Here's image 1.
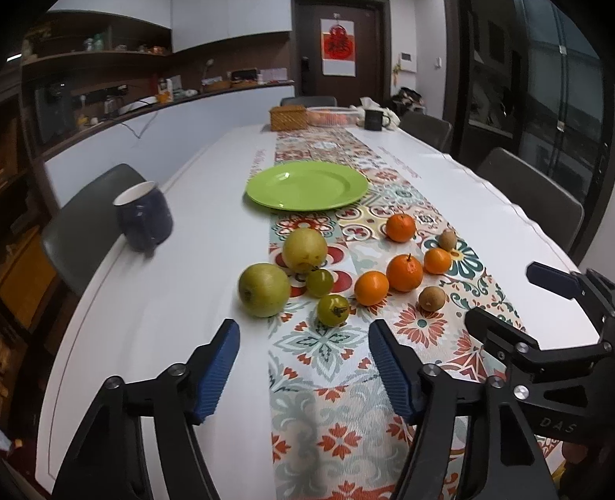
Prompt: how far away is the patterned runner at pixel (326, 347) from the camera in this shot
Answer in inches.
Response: I'd estimate 7.6 inches.

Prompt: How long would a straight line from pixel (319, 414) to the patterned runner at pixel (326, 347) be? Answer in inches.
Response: I'd say 2.4 inches.

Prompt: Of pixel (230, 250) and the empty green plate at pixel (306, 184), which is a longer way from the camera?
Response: The empty green plate at pixel (306, 184) is more distant.

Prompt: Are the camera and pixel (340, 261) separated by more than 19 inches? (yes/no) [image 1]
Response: no

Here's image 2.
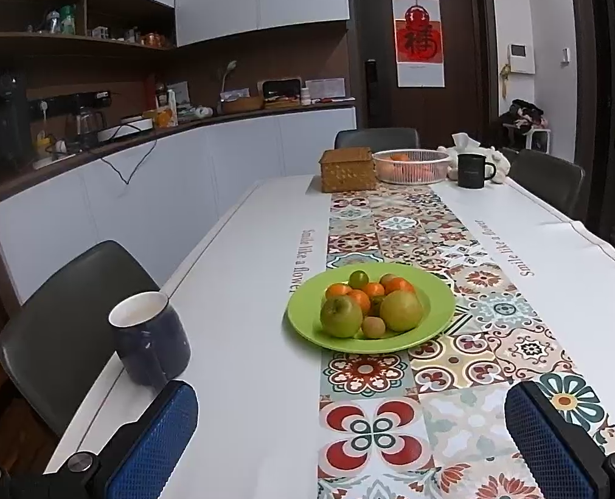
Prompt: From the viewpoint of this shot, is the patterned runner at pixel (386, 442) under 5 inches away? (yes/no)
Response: no

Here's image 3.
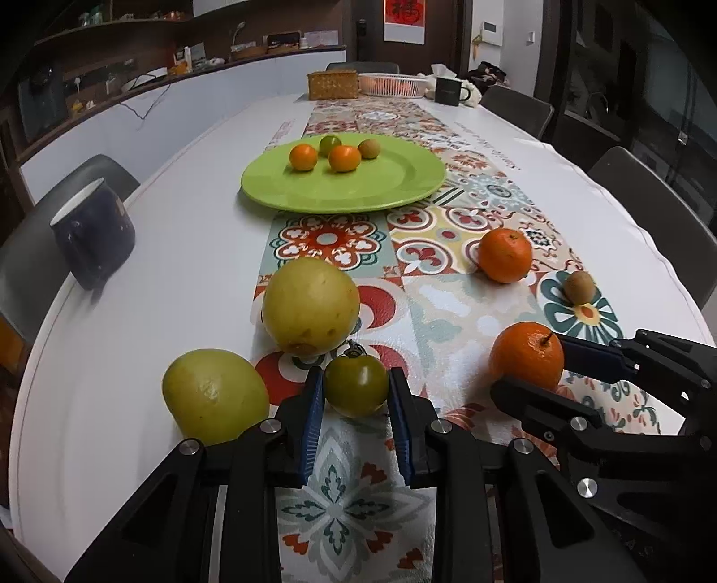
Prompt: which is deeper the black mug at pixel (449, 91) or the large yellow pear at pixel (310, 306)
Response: The black mug is further away.

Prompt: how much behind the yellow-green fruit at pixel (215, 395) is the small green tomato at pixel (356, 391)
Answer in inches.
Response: That's about 0.8 inches.

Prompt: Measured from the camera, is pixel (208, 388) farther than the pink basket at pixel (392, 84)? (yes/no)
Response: no

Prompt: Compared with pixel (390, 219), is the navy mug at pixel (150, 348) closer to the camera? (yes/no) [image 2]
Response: yes

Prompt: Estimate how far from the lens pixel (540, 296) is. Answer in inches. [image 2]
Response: I'd estimate 18.2 inches.

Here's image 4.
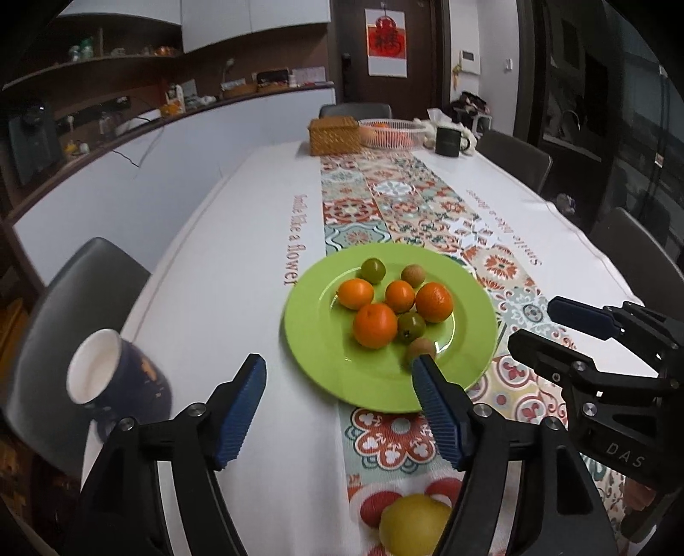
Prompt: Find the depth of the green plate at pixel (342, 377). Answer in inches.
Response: The depth is 8.3 inches.

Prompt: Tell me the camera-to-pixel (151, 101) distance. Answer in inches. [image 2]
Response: That's 85.0 inches.

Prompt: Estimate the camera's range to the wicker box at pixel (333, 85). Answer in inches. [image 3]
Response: It's 25.5 inches away.

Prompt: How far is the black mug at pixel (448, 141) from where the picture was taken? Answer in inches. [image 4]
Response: The camera is 26.9 inches from the black mug at pixel (448, 141).

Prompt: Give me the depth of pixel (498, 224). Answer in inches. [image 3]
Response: About 8.9 inches from the camera.

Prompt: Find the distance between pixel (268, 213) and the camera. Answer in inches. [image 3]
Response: It's roughly 9.4 inches from the lens.

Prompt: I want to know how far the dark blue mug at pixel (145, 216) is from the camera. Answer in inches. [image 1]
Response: 11.1 inches or so.

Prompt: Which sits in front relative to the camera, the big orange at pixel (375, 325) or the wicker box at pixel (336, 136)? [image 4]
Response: The big orange, I think.

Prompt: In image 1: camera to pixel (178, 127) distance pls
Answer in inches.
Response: 54.8 inches from the camera.

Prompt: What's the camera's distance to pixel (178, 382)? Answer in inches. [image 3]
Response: Roughly 3.4 inches from the viewpoint.

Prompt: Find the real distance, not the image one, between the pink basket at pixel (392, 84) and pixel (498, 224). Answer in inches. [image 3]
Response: I get 30.6 inches.

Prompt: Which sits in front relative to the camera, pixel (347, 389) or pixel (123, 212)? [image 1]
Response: Pixel (347, 389) is closer to the camera.

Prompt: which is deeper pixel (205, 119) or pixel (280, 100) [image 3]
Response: Pixel (205, 119) sits farther back.

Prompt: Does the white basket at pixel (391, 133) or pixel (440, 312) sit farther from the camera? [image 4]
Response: The white basket at pixel (391, 133).

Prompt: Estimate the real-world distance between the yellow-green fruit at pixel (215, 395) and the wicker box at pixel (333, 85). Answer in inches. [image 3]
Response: Around 35.4 inches.

